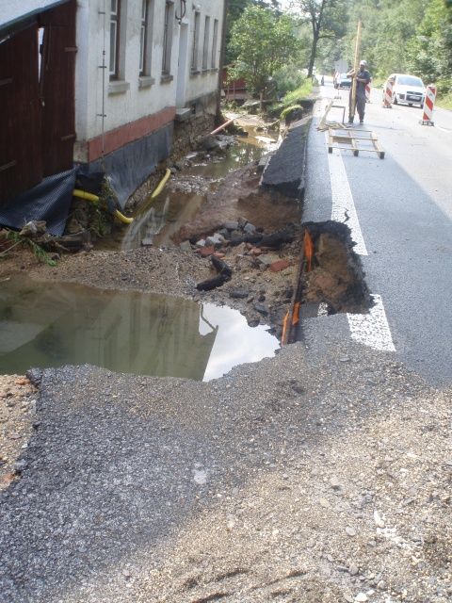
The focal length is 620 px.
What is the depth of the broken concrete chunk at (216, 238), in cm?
970.7
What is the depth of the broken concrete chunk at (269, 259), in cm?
863.3
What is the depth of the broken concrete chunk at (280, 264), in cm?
825.8
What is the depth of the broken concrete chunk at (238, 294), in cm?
762.1
